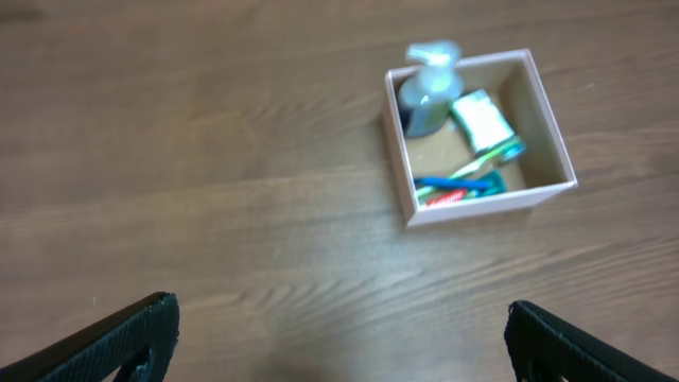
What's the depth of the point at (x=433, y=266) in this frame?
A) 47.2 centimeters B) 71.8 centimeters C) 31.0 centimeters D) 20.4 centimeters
A) 47.2 centimeters
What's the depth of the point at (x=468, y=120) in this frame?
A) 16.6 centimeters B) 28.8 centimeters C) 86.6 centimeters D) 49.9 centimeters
D) 49.9 centimeters
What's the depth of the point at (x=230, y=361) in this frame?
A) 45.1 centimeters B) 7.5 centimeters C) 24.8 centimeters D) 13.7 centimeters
A) 45.1 centimeters
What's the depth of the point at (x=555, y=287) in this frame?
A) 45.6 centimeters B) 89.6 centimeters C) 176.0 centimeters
A) 45.6 centimeters
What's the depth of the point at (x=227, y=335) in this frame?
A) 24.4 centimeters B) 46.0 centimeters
B) 46.0 centimeters
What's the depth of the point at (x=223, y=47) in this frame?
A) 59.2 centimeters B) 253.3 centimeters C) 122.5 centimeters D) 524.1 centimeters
A) 59.2 centimeters
